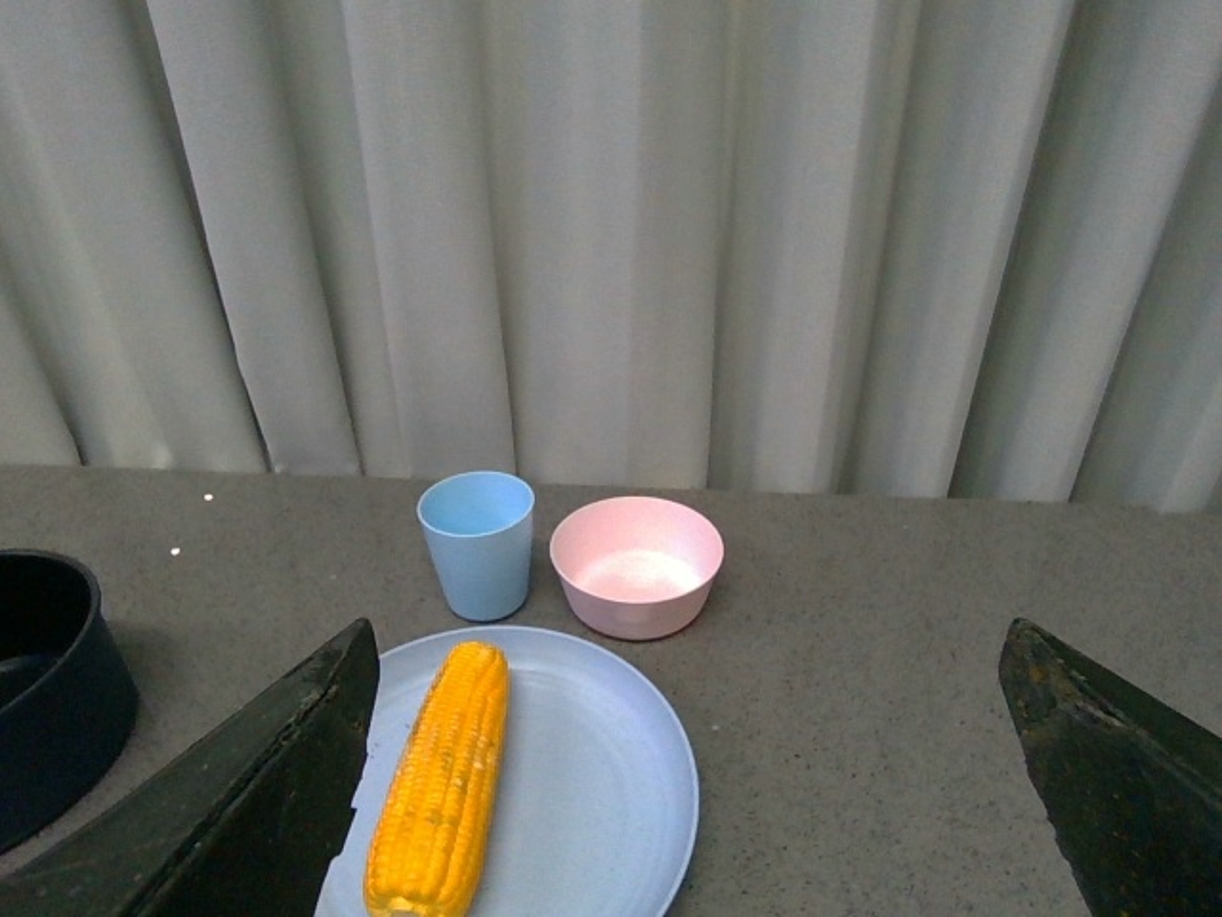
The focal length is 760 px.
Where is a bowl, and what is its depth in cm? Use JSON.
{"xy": [634, 558], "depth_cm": 58.0}
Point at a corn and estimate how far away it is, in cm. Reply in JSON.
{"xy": [430, 839], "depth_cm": 33.3}
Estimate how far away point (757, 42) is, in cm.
52.1
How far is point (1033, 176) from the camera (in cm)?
56.8
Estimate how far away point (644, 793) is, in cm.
40.0
